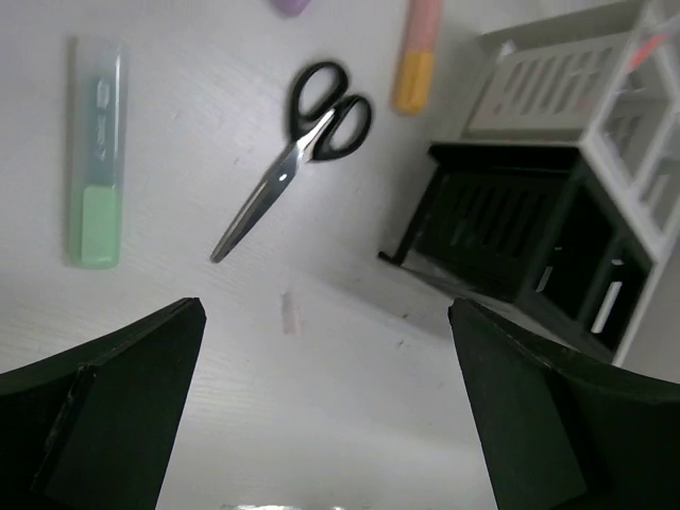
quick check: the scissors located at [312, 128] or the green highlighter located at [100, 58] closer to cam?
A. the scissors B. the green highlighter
B
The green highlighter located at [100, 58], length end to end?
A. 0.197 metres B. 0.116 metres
B
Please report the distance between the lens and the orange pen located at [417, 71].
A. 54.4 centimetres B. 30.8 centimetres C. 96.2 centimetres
B
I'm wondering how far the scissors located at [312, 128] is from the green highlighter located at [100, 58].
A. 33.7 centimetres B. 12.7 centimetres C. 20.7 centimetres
B
